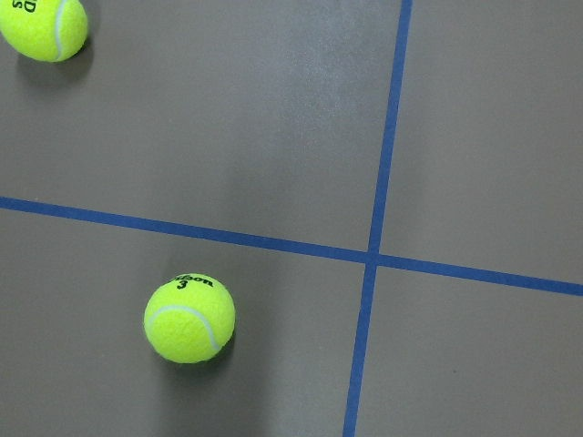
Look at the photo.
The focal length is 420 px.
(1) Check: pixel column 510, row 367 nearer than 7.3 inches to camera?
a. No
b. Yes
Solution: a
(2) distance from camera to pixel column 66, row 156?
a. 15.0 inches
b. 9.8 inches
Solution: a
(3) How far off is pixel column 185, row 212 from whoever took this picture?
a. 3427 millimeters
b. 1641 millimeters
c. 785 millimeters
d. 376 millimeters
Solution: d
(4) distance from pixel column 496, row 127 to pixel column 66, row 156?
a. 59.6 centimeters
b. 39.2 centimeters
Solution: b
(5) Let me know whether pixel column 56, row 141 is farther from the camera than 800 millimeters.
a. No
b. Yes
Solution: a
